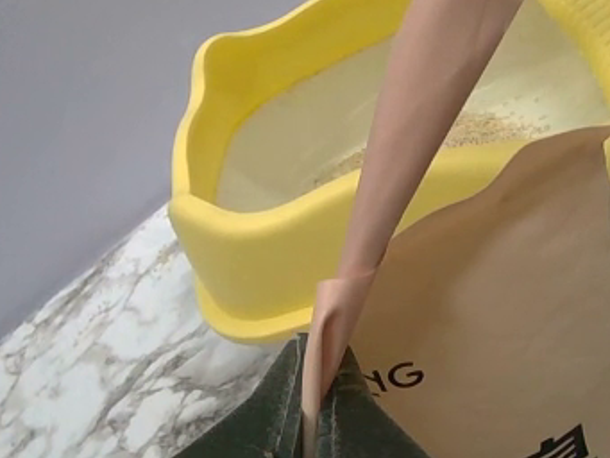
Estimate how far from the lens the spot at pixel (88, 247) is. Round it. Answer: It's 29 in away.
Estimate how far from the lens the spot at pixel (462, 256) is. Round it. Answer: It's 5 in away.
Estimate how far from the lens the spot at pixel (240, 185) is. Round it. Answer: It's 23 in away.
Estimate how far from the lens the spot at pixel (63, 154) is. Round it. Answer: It's 27 in away.
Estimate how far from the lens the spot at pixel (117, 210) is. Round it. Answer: It's 29 in away.
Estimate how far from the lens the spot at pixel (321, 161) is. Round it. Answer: It's 25 in away.
